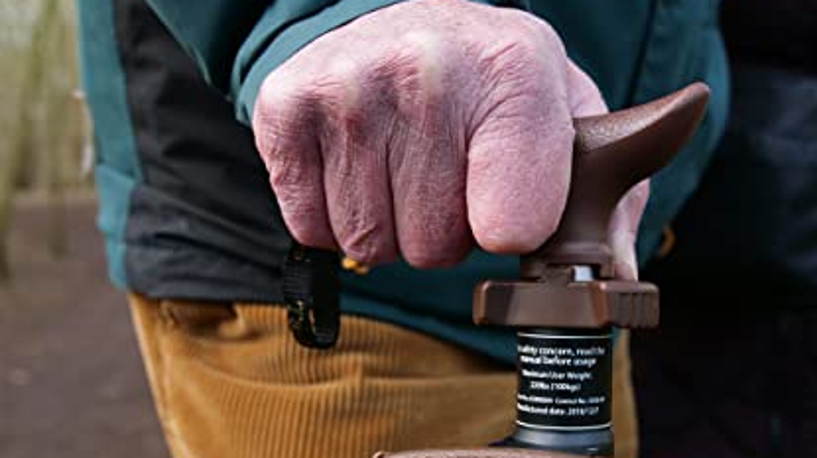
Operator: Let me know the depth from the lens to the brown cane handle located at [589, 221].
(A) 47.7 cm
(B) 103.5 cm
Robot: A
